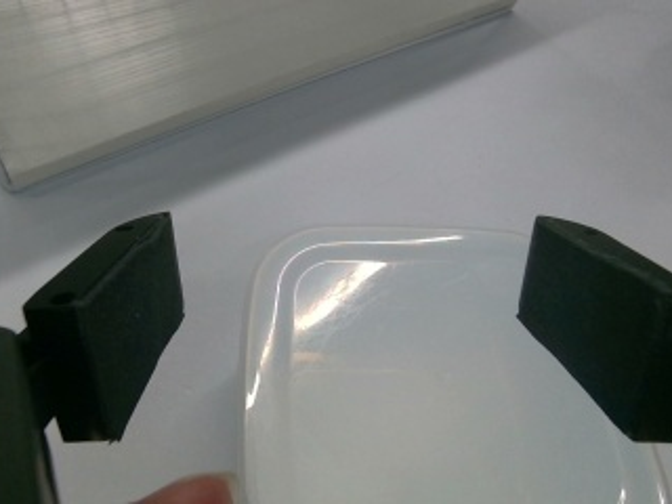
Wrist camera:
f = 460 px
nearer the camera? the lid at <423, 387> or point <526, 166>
The lid at <423, 387>
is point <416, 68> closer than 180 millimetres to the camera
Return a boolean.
False
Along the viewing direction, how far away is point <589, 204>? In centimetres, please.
~28.4 centimetres
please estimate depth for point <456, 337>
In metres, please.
~0.222 metres
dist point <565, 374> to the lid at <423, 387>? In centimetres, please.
~7.2 centimetres
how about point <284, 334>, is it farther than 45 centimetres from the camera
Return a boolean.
False
